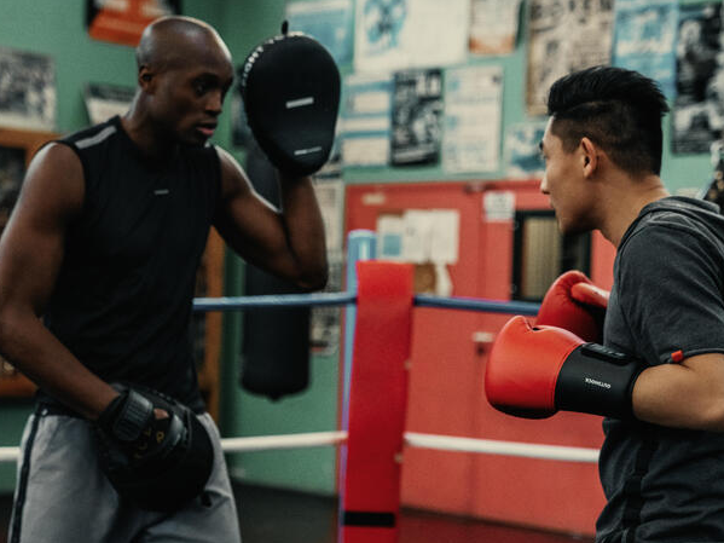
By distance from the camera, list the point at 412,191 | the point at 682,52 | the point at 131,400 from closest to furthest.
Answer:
1. the point at 131,400
2. the point at 682,52
3. the point at 412,191

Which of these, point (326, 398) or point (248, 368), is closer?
point (248, 368)

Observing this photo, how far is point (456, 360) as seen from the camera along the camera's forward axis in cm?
553

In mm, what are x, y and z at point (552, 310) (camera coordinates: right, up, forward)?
(287, -58, 1600)

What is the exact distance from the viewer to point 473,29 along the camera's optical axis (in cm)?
553

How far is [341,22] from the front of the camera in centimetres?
607

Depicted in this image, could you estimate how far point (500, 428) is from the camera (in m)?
5.30

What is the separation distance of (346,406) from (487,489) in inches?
118

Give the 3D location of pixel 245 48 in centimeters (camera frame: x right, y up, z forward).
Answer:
(-71, 136, 654)

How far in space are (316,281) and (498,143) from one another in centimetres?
362

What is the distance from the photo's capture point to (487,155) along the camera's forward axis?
17.9ft

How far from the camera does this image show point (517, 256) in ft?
17.4

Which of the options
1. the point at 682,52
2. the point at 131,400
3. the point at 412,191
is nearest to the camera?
the point at 131,400

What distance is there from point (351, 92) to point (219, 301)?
12.3ft

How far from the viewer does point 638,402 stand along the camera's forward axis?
1227 mm

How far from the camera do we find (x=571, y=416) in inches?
199

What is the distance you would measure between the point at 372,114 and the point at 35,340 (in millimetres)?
4471

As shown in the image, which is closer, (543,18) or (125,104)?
(543,18)

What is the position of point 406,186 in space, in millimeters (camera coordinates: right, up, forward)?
(241, 456, 5745)

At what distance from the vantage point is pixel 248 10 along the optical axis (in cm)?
657

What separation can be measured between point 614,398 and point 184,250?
797mm

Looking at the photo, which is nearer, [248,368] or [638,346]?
[638,346]

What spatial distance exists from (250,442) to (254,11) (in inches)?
183
